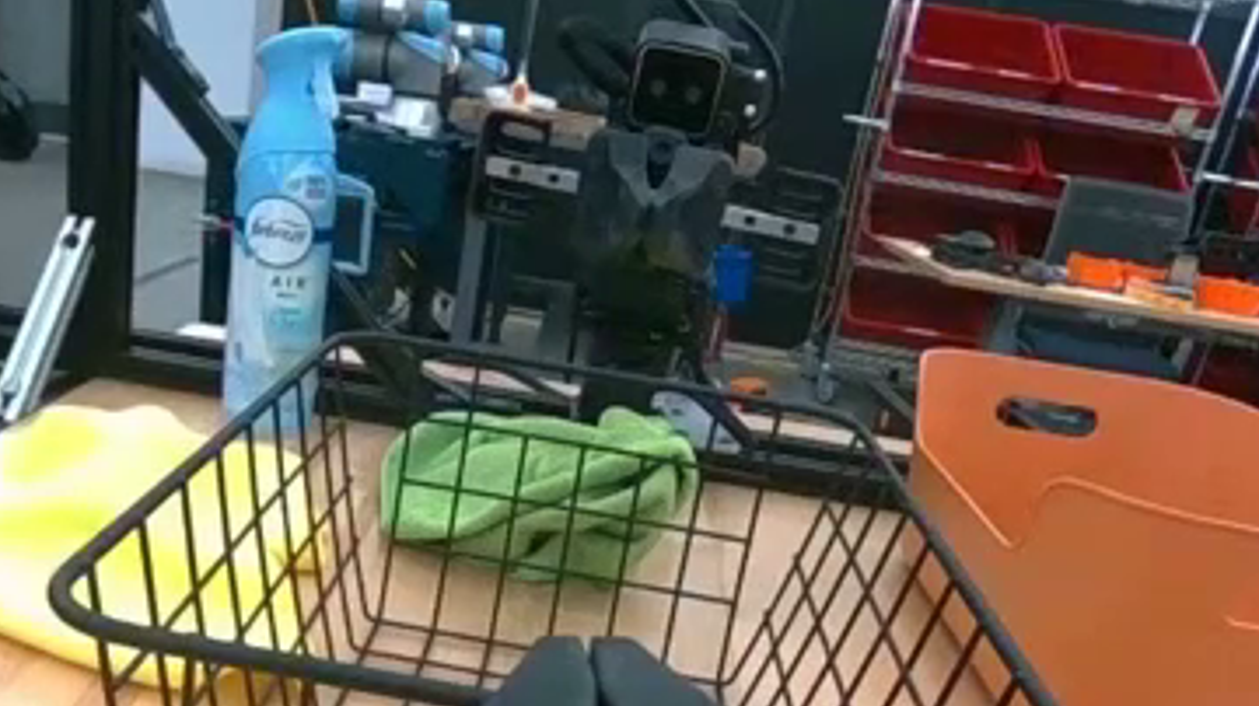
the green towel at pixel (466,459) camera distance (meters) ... 0.57
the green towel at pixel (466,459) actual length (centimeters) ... 15
